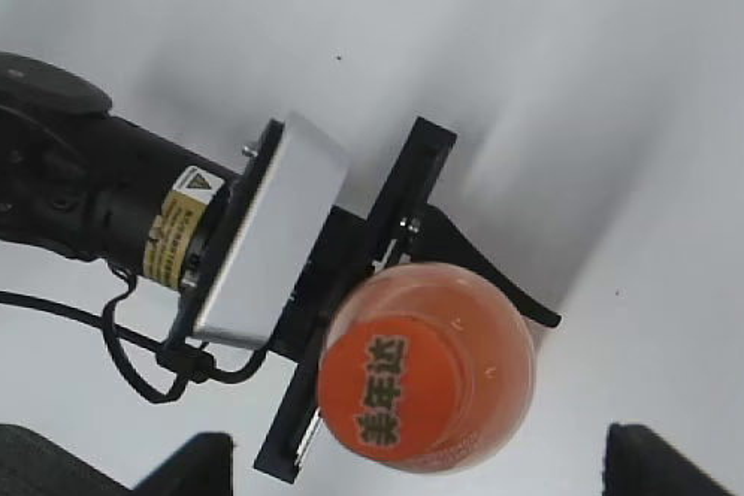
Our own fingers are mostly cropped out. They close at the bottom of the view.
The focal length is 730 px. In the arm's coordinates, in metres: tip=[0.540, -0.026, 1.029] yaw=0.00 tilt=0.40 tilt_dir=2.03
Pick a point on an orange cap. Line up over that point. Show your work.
Orange cap: at (392, 387)
Going straight down, the gripper lands at: (444, 447)
Error right in the image ≈ -0.011 m
Error up in the image ≈ 0.012 m
Image right, in the arm's axes = (cos(yaw), sin(yaw)) = (cos(0.00), sin(0.00)) = (1.000, 0.000)
Image up, in the arm's axes = (-sin(yaw), cos(yaw)) = (0.000, 1.000)
Move = error right · image right + error up · image up = -0.011 · (1.000, 0.000) + 0.012 · (0.000, 1.000) = (-0.011, 0.012) m
Goal = tip + move = (0.540, -0.026) + (-0.011, 0.012) = (0.529, -0.014) m
Length of the move = √((-0.011)² + 0.012²) = 0.016 m
Already lined up (within 0.02 m)? 0.016 < 0.02, so yes
